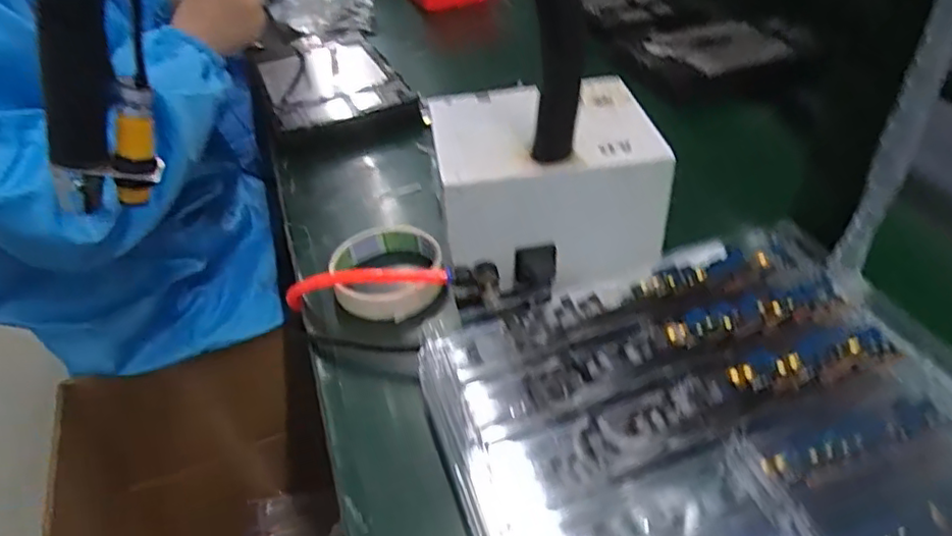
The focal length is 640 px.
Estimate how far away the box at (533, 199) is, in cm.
47.8
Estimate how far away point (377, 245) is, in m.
0.477
